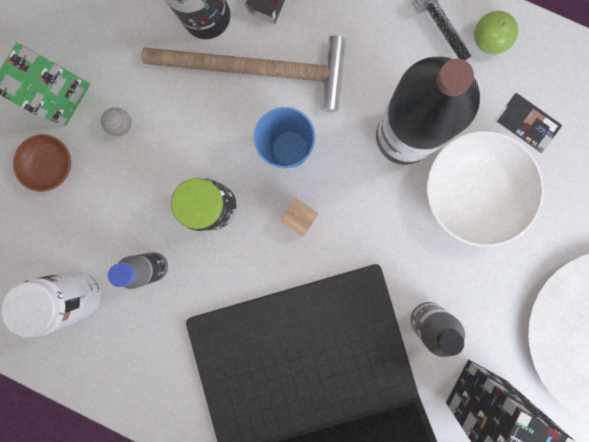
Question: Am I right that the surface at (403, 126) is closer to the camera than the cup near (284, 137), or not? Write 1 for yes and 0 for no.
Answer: 1

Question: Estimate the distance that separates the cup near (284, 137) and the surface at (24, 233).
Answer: ~424 mm

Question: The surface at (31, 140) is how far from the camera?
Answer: Its depth is about 763 mm.

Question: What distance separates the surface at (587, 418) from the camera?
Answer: I'd say 700 mm.

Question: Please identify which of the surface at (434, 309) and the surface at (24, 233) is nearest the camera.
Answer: It looks like the surface at (434, 309) is nearer.

